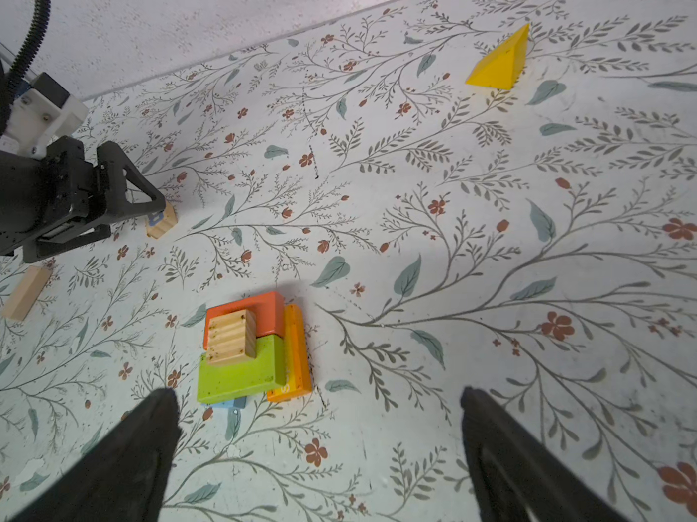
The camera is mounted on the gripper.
**Question:** To pan the camera from the red block at (265, 304) toward the yellow block at (497, 72), which way should it turn, left or right?
[1] right
[2] left
**Answer:** 1

**Question:** After rotating the frame by 180°, which direction from the yellow block at (497, 72), left or right, would you look to find the lime-green block at (251, 377)?
[1] left
[2] right
**Answer:** 2

**Question:** If the photo is trimmed a little at a time from the top, which of the red block at (265, 304) or the yellow block at (497, 72) gets cut off first?
[1] the red block
[2] the yellow block
**Answer:** 2

